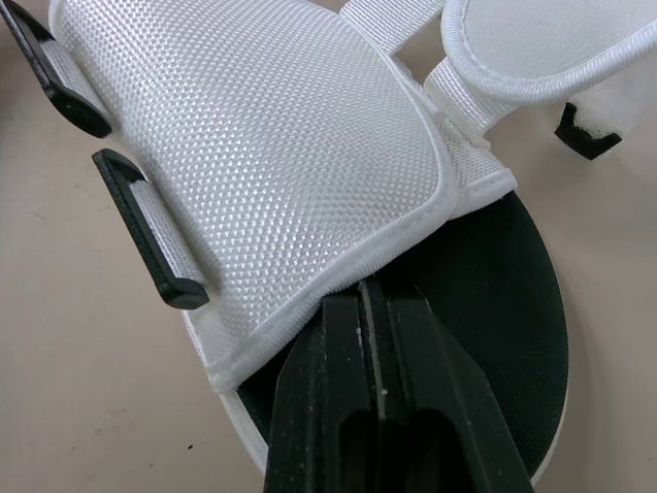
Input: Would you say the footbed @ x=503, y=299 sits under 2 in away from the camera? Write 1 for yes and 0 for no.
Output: 0
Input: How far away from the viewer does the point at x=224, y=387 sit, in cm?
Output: 8.7 cm
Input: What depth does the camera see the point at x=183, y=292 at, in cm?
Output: 6.9 cm
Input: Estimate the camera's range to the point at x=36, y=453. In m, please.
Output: 0.099 m
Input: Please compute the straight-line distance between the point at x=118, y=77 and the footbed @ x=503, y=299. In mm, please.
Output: 113 mm
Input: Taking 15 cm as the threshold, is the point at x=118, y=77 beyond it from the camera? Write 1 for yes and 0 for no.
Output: 0
